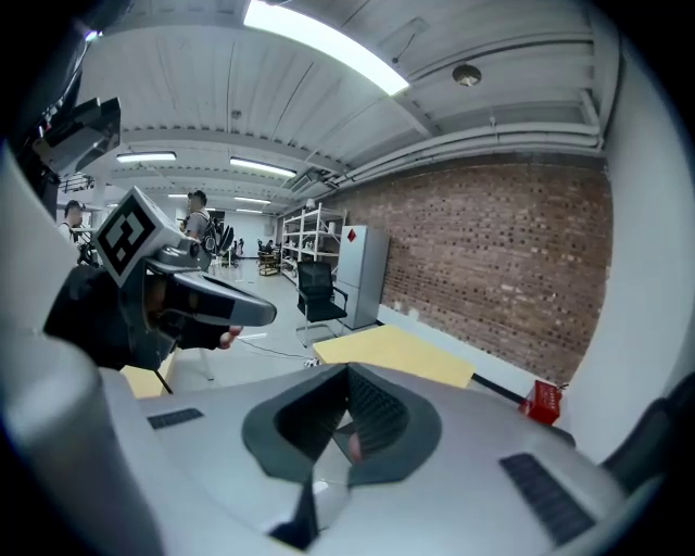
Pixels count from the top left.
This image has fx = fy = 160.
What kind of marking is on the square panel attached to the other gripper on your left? It has a black-and-white fiducial-style pattern of blocky squares.
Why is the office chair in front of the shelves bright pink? It isn't pink; it's black.
Compared with the table near column 396, row 353, is the surface at column 305, row 339 closer to the camera? True or false? False.
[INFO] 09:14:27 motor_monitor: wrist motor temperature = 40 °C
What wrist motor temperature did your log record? The log recorded a wrist motor temperature of 40 °C.
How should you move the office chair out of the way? Push it gently by its backrest.
